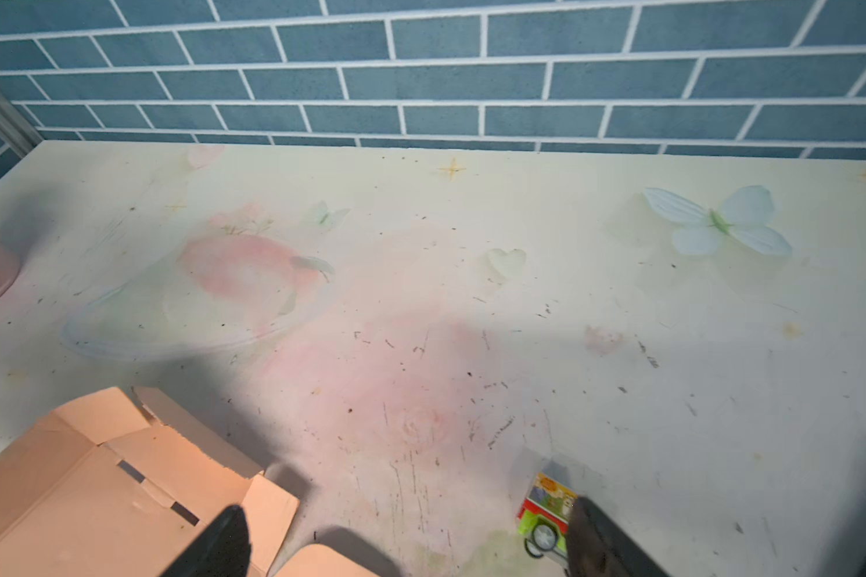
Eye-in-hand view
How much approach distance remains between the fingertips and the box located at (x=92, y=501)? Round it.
11 centimeters
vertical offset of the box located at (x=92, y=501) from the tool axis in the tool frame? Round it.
down: 14 centimeters
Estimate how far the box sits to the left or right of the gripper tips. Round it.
left: 20 centimeters
